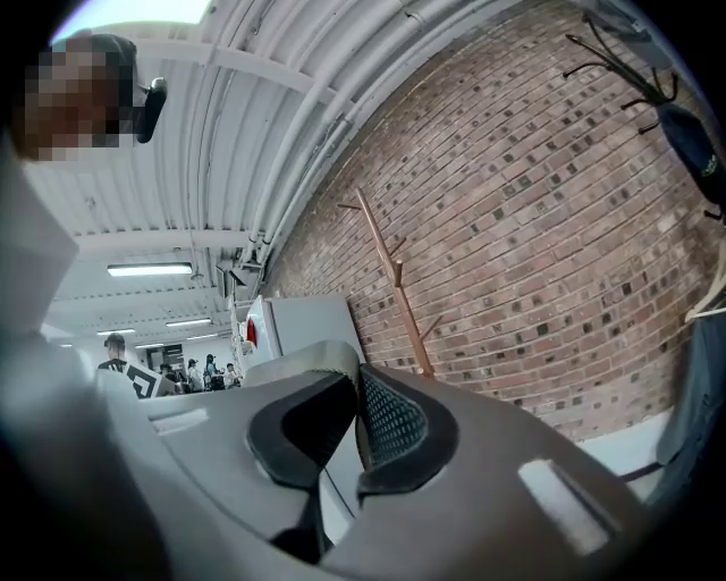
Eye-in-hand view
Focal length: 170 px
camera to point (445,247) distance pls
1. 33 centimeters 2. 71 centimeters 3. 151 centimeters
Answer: 2
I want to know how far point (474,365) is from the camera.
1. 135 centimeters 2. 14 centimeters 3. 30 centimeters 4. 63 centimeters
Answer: 4
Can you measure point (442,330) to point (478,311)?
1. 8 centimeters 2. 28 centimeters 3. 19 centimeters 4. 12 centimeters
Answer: 3
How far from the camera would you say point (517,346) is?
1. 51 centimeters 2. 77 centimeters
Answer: 1
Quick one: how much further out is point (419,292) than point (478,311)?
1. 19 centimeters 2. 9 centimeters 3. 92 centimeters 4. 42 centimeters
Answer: 1
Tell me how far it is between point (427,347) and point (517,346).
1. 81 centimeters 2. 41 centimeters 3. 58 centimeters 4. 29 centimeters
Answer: 2
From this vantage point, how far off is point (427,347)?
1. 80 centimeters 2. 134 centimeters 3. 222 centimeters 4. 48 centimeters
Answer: 1
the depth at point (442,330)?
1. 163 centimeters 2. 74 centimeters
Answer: 2
